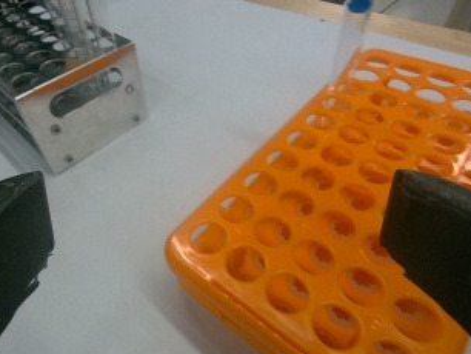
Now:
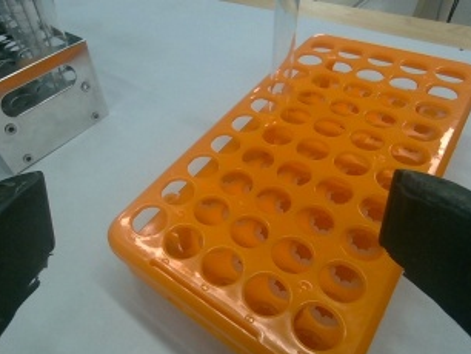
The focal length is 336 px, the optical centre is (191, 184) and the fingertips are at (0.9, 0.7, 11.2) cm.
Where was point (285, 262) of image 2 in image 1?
[353, 292]
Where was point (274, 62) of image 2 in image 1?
[333, 77]
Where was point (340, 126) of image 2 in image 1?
[403, 149]
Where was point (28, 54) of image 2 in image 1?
[76, 54]
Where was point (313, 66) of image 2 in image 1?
[369, 83]
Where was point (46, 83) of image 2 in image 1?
[89, 83]
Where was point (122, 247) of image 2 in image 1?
[180, 263]
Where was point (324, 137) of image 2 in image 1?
[385, 160]
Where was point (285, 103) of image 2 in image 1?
[342, 121]
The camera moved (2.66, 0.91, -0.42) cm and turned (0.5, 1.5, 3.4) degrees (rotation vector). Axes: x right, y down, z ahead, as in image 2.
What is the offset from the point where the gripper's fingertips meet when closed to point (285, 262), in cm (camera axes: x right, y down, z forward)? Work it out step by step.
In image 1: (353, 292)
Lens distortion: small
Without the rotation = (353, 292) rotated by (-0.5, -1.5, -3.4) degrees = (349, 284)
Shift in x = 349 - 285 = 64 px
Pixels from centre = 349 - 191 = 158 px
Depth = (focal length × move right - pixels from centre × move ahead) / shift = (336 × 2.66 - 158 × (-0.42)) / 64 = (893.76 - (-66.36)) / 64 = 960.12 / 64 = 15.0 cm
Right of the camera = (x - centre x) × depth / focal length = (285 - 191) × 15.0 / 336 = 4.2 cm
Down from the camera = (y - centre y) × depth / focal length = (262 - 184) × 15.0 / 336 = 3.5 cm
From the fingertips = (right, down, depth) - fingertips = (4.2, 3.5, 15.0) - (0.9, 0.7, 11.2) = (3.3, 2.8, 3.8) cm
Between the fingers? no
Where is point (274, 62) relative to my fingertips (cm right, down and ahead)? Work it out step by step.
In image 1: (333, 77)
Lens distortion: small
Without the rotation = (333, 77) rotated by (-0.5, -1.5, -3.4) degrees = (316, 73)
Shift in x = 316 - 274 = 42 px
Pixels from centre = 316 - 191 = 125 px
Depth = (focal length × move right - pixels from centre × move ahead) / shift = (336 × 2.66 - 125 × (-0.42)) / 42 = (893.76 - (-52.5)) / 42 = 946.26 / 42 = 22.5 cm
Right of the camera = (x - centre x) × depth / focal length = (274 - 191) × 22.5 / 336 = 5.6 cm
Down from the camera = (y - centre y) × depth / focal length = (62 - 184) × 22.5 / 336 = -8.2 cm
From the fingertips = (right, down, depth) - fingertips = (5.6, -8.2, 22.5) - (0.9, 0.7, 11.2) = (4.7, -8.9, 11.3) cm
Between the fingers? no
